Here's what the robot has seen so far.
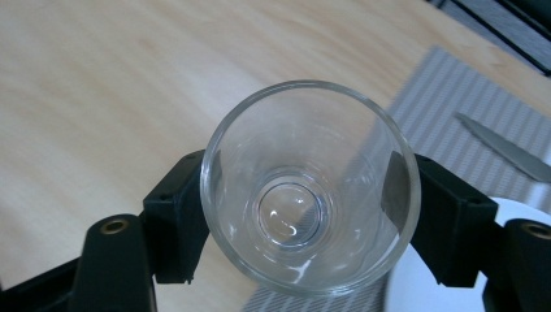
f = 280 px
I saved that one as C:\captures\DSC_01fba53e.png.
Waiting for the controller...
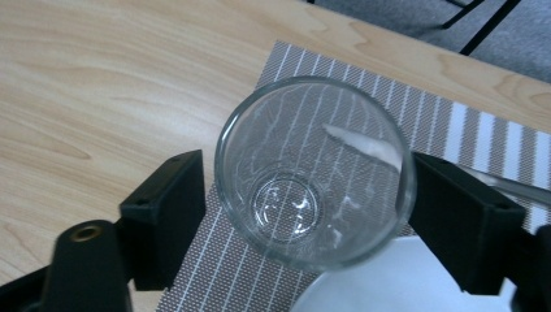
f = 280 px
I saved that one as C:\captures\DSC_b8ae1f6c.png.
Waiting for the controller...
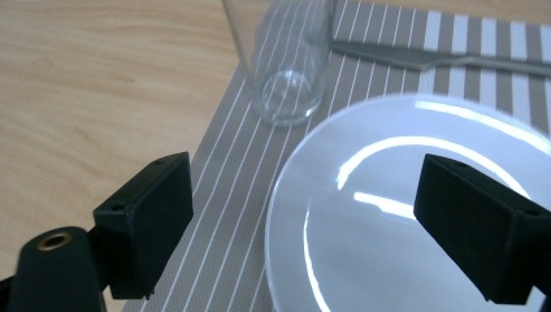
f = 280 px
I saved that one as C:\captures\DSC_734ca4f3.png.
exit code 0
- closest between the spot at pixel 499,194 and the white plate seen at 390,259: The spot at pixel 499,194.
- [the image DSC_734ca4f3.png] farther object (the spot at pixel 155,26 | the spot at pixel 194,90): The spot at pixel 155,26.
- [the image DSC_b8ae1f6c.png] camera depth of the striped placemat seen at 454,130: 22 centimeters.
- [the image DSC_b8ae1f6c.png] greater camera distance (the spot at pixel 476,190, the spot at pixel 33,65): The spot at pixel 33,65.
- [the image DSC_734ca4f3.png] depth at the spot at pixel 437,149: 20 centimeters.
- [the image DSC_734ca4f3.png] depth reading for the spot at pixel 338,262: 17 centimeters.
